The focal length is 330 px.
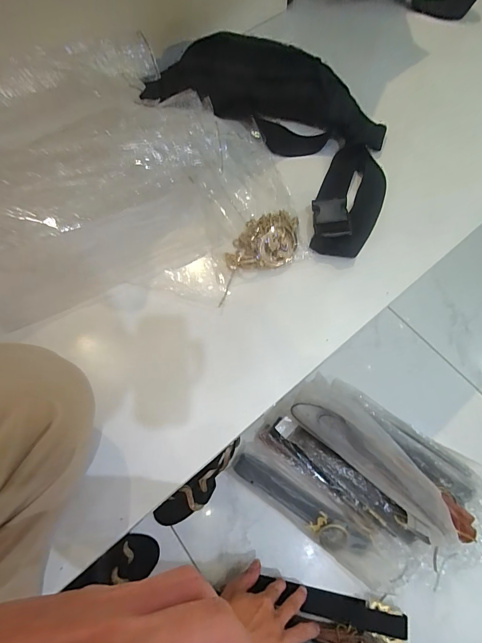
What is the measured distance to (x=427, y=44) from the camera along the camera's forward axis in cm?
56.5

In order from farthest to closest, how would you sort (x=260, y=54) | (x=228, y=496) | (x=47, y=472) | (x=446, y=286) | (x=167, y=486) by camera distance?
(x=446, y=286)
(x=228, y=496)
(x=260, y=54)
(x=167, y=486)
(x=47, y=472)

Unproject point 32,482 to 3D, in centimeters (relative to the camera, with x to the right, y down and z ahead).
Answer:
(-13.9, 10.7, 22.1)

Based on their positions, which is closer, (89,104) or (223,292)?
(223,292)

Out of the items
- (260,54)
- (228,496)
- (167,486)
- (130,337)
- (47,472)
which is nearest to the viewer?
(47,472)

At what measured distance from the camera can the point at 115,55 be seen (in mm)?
443

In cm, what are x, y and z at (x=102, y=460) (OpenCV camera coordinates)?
(-13.6, 13.7, 32.8)

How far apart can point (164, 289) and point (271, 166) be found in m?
0.234

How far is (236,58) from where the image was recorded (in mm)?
503

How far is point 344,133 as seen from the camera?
1.534 ft

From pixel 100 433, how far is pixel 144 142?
342 mm

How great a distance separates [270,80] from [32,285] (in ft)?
1.388

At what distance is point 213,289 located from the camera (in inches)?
15.38

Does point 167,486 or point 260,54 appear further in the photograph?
point 260,54

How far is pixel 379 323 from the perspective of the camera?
2.311ft

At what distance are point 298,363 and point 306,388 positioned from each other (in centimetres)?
20.3

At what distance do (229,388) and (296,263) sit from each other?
17.5cm

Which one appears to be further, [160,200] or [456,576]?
[456,576]

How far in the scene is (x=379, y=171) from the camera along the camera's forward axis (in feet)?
1.534

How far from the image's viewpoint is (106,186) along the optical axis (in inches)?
16.72

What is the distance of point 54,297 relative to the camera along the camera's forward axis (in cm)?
38.3

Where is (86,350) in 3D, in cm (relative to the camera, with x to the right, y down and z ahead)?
(-17.3, 3.2, 37.0)

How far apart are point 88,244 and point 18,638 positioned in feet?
1.213
